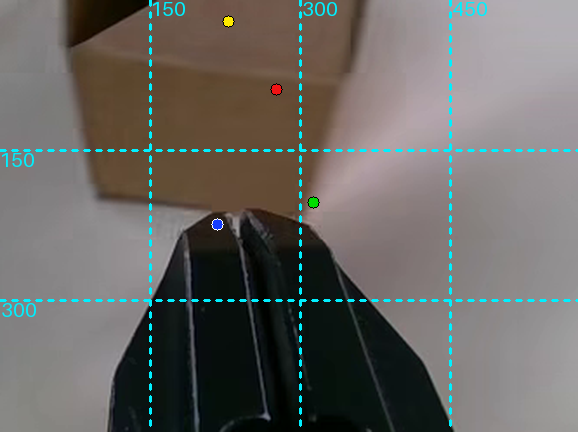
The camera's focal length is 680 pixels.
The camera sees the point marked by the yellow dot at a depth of 0.151 m.
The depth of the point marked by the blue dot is 0.086 m.
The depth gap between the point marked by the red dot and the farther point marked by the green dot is 0.046 m.
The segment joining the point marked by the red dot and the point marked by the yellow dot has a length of 0.019 m.
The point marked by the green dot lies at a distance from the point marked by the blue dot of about 0.115 m.
